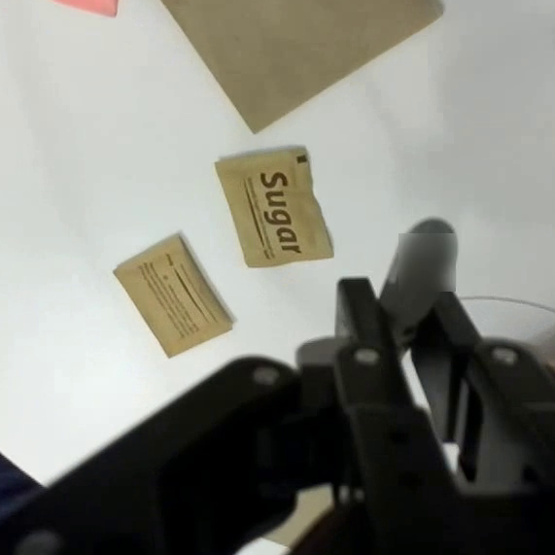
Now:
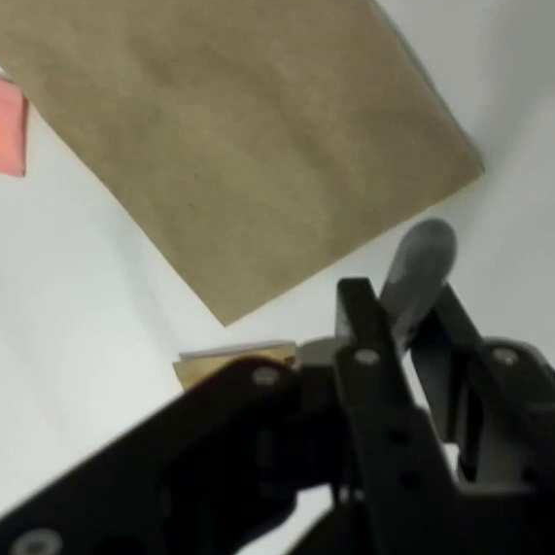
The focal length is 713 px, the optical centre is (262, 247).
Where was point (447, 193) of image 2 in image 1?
[415, 31]
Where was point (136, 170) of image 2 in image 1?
[199, 10]
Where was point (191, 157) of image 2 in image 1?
[239, 1]
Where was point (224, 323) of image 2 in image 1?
[253, 131]
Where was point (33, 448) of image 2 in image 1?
[101, 238]
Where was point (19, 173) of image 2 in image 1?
[112, 13]
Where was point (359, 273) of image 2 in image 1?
[352, 92]
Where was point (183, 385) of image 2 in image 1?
[219, 182]
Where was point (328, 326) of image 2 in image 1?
[328, 134]
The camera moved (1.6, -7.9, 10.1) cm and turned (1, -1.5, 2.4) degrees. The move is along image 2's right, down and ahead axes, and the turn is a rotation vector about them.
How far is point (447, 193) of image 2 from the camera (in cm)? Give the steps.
Same point in image 1: (415, 31)
Lens distortion: small
Without the rotation = (415, 31) rotated by (-1, 1.5, -2.4) degrees = (425, 37)
Shift in y = 37 − 193 = -156 px
Pixels from centre = 37 − 247 = -210 px
Depth = (focal length × move down − pixels from centre × move ahead) / shift = (713 × (-7.9) − (-210) × 10.1) / (-156) = (-5632.7 − (-2121)) / (-156) = -3511.7 / (-156) = 22.5 cm
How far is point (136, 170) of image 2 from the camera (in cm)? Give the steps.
Same point in image 1: (199, 10)
Lens distortion: small
Without the rotation = (199, 10) rotated by (-1, 1.5, -2.4) degrees = (209, 27)
Shift in y = 27 − 170 = -143 px
Pixels from centre = 27 − 247 = -220 px
Depth = (focal length × move down − pixels from centre × move ahead) / shift = (713 × (-7.9) − (-220) × 10.1) / (-143) = (-5632.7 − (-2222)) / (-143) = -3410.7 / (-143) = 23.9 cm
